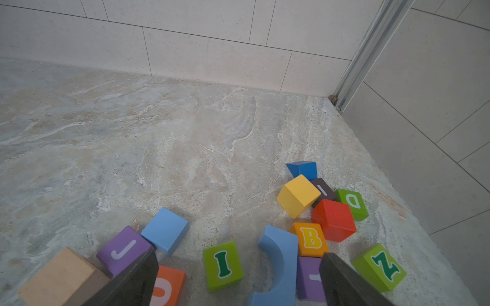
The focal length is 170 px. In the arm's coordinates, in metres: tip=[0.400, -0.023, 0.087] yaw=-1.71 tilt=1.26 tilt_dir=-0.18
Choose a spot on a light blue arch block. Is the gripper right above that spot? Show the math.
Light blue arch block: at (278, 262)
Going straight down, the gripper lands at: (228, 285)
Gap right in the picture ≈ 0.042 m
Gap up in the picture ≈ 0.016 m
Picture right, in the arm's axes = (cos(yaw), sin(yaw)) = (cos(-1.71), sin(-1.71)) = (-0.139, -0.990)
Picture up, in the arm's axes = (-sin(yaw), cos(yaw)) = (0.990, -0.139)
Move = gap right × picture right + gap up × picture up = 0.042 × (-0.139, -0.990) + 0.016 × (0.990, -0.139) = (0.010, -0.044) m
Target = tip + move = (0.400, -0.023) + (0.010, -0.044) = (0.410, -0.067) m
Distance to move = √(0.010² + (-0.044)²) = 0.045 m
Lined up (within 0.02 m)? 0.045 ≥ 0.02, so no
